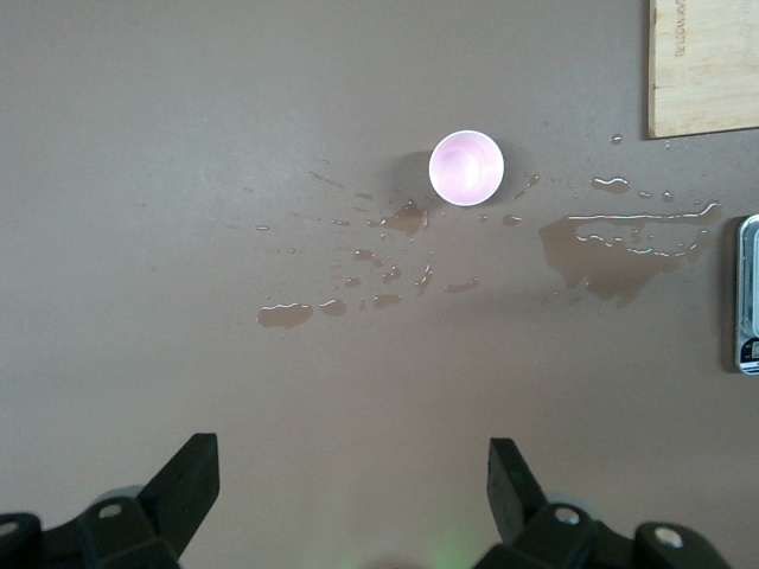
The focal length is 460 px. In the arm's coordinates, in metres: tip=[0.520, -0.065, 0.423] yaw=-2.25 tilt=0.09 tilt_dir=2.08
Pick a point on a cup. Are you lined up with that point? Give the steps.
Cup: pixel (465, 166)
Spot straight below the gripper: (386, 282)
Offset right in the image ≈ 0.090 m
Offset up in the image ≈ 0.135 m
Image right, in the arm's axes = (cos(yaw), sin(yaw)) = (cos(-2.25), sin(-2.25)) = (-0.628, -0.778)
Image up, in the arm's axes = (-sin(yaw), cos(yaw)) = (0.778, -0.628)
Move = offset right × image right + offset up × image up = 0.090 × (-0.628, -0.778) + 0.135 × (0.778, -0.628) = (0.049, -0.155) m
Target = tip + move = (0.520, -0.065) + (0.049, -0.155) = (0.569, -0.220) m
Length of the move = √(0.049² + (-0.155)²) = 0.163 m
Lined up (within 0.02 m)? 0.163 ≥ 0.02, so no
